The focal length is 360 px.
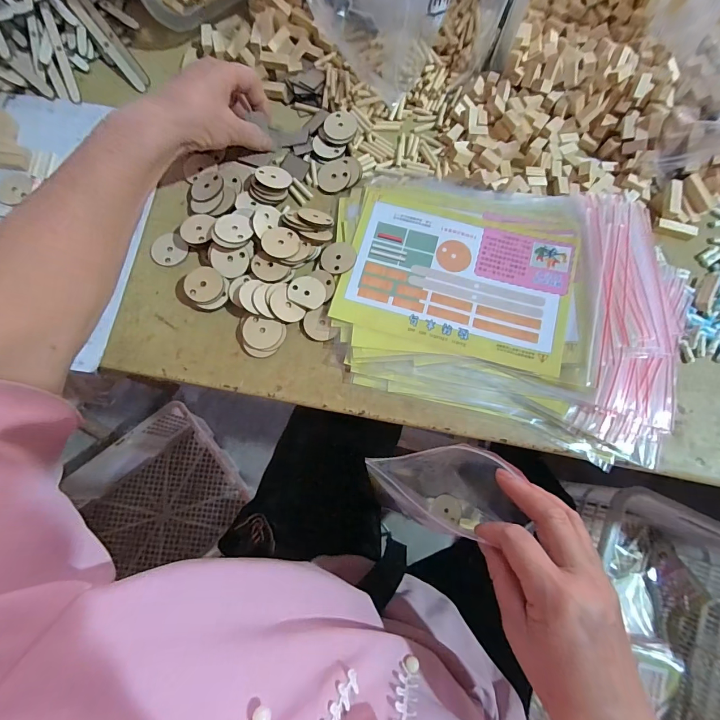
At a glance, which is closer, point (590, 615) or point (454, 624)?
point (590, 615)

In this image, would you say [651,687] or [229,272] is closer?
[229,272]

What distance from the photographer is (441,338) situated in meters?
0.335

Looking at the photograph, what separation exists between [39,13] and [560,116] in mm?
570

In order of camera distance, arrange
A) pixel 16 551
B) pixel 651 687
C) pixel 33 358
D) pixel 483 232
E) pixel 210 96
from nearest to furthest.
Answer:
pixel 16 551 < pixel 33 358 < pixel 210 96 < pixel 483 232 < pixel 651 687

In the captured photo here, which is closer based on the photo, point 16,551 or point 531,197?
point 16,551

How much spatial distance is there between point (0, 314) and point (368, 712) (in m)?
0.345

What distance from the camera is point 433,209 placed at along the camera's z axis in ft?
1.214

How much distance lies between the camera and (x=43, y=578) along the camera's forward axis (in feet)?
0.669

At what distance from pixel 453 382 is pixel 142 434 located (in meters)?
0.885

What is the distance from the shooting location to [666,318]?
324 millimetres

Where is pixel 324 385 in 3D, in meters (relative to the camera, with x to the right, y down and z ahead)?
(-0.033, 0.024, 0.337)

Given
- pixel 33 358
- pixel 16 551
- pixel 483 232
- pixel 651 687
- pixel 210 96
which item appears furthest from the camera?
pixel 651 687

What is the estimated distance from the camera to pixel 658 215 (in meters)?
0.381

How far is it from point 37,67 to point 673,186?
0.684m

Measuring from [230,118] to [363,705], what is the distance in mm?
465

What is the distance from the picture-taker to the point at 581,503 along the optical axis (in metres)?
0.871

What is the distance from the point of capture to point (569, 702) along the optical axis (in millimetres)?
206

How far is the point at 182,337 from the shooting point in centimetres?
34.3

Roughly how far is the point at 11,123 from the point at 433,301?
48.0cm

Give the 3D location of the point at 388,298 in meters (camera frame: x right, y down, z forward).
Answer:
(0.026, -0.058, 0.344)

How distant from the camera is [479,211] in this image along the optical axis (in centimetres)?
37.0

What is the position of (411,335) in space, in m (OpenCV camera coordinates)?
(0.047, -0.023, 0.336)
